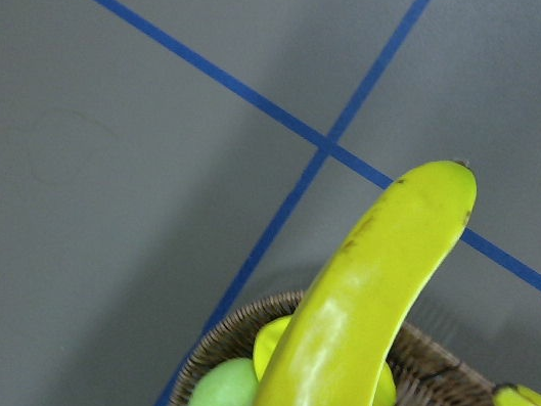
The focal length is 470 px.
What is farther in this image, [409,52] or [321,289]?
[409,52]

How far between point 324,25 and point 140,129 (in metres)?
0.17

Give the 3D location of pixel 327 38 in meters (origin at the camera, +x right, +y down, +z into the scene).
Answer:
(0.045, -0.129, 0.375)

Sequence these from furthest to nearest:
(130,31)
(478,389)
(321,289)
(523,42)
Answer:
(130,31) > (523,42) > (478,389) > (321,289)

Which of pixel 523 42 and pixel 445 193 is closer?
pixel 445 193

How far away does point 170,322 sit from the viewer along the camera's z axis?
39.2 centimetres

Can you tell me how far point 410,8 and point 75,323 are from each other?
0.38 m

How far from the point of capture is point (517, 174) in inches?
13.99

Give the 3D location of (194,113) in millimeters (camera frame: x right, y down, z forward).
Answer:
(-62, -74, 389)

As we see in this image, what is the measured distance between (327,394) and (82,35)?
384 mm

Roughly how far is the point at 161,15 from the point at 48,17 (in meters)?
0.10

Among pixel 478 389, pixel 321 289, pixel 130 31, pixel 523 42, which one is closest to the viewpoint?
pixel 321 289

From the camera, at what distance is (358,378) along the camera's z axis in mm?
124

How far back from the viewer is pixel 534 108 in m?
0.35

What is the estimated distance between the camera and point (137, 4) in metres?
0.40

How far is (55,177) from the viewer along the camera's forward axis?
406mm

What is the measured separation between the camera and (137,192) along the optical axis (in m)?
0.40

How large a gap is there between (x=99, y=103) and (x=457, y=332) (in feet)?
1.13

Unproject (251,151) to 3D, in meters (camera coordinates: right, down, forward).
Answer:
(-0.016, -0.041, 0.383)

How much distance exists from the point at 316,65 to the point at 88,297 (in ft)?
0.89

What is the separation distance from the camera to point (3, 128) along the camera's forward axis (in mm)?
413

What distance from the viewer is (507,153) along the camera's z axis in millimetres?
356
